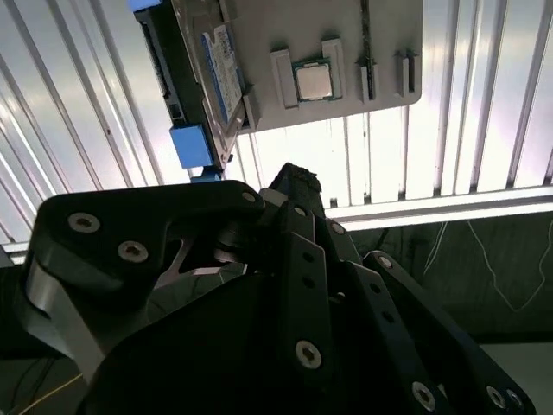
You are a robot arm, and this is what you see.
### is the point at (102, 196) behind the point at (297, 162) depth-wise
True or false?
False.

### Tell me the distance between the point at (81, 91) and the point at (348, 32). Use centimetres.
27.6 centimetres.

### The point at (265, 30) — depth (centimetres)?
31.0 centimetres.

### distance camera the point at (348, 32)
Use centimetres.
30.8 centimetres.

### Calculate the distance from the point at (297, 162) to the point at (397, 122). Use centimetres.
11.3 centimetres.

### what's the real distance the point at (265, 30) to the point at (229, 316)
Use centimetres.
29.9 centimetres.

### Which is at a greater distance from the camera, the point at (229, 316) or the point at (397, 122)?
The point at (397, 122).

### Camera distance of the point at (81, 91) (centimetres)?
35.6 centimetres.

